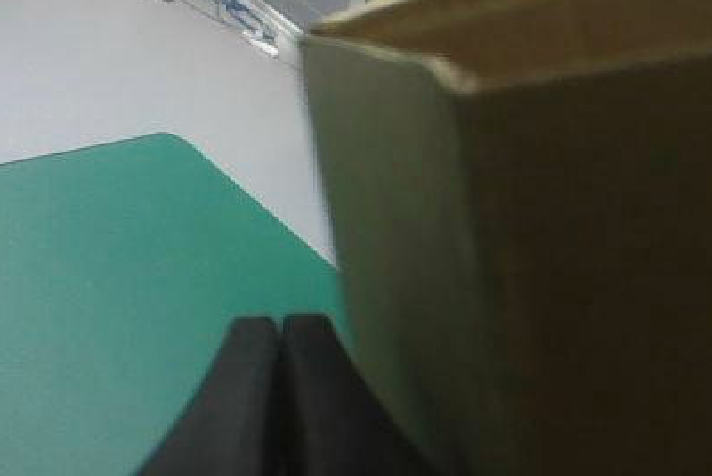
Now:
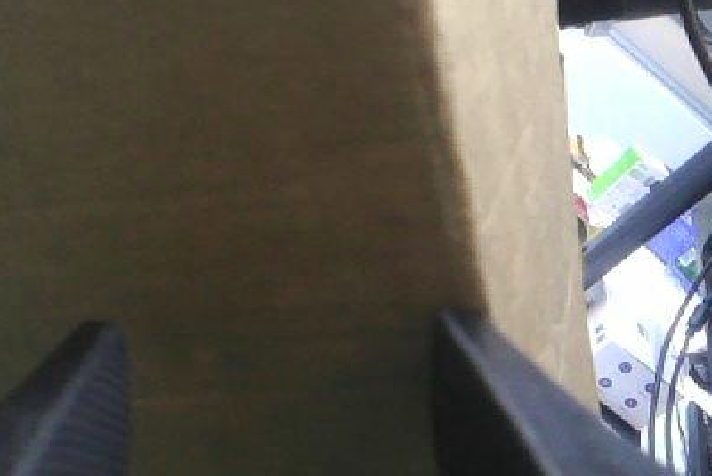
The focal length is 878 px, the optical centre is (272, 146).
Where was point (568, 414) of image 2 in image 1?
on the gripper
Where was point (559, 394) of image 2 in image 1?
on the gripper
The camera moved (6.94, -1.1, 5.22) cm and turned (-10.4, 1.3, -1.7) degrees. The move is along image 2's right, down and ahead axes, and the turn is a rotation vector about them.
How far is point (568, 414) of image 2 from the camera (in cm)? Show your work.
Match in image 1: it moves with the camera, so can't triangulate
Depth ≈ 8.8 cm
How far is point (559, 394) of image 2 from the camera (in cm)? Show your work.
Match in image 1: it moves with the camera, so can't triangulate
Depth ≈ 9.2 cm
